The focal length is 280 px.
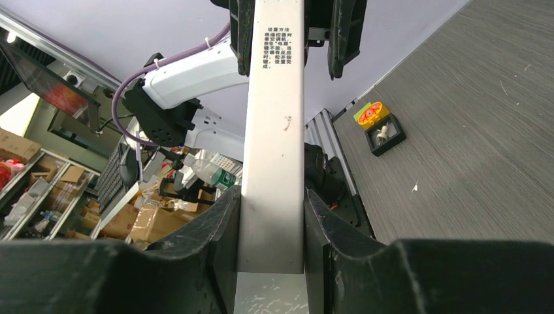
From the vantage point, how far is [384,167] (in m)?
0.55

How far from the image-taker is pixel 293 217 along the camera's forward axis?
0.12 metres

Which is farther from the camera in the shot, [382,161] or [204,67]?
[382,161]

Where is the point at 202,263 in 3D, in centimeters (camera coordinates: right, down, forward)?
(-1.8, 2.5, 6.6)

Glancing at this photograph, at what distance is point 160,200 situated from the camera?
3516mm

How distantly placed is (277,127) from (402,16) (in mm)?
701

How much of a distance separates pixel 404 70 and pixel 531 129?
0.31 meters

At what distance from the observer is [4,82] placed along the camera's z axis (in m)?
3.30

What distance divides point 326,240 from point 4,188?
4.23 m

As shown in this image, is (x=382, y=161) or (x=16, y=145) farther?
(x=16, y=145)

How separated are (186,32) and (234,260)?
67.7 cm

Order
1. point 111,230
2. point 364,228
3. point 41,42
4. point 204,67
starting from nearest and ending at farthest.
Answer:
point 204,67, point 364,228, point 41,42, point 111,230

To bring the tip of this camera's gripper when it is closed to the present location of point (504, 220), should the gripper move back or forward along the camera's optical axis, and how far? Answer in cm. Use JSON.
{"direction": "forward", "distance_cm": 20.5}

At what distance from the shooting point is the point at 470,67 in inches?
20.08

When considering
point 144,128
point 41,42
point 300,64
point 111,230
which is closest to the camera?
point 300,64

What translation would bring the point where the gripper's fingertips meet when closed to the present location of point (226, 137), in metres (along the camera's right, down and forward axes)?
(-0.088, -0.053, 0.342)

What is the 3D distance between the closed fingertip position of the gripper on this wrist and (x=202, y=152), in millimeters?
778

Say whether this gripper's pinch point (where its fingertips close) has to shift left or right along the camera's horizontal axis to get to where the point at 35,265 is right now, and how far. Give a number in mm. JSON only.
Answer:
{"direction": "left", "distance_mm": 25}

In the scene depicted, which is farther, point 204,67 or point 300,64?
point 204,67

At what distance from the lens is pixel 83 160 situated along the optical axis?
3736mm

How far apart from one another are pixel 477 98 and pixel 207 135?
1.499ft

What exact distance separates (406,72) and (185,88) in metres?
0.49

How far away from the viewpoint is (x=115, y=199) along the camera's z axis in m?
0.76

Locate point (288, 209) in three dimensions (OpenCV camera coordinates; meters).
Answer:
(0.004, 0.023, 0.124)

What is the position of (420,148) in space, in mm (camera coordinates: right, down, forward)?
(255, -18, 506)

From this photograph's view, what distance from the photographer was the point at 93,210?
3514 mm

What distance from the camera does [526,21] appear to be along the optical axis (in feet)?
1.54
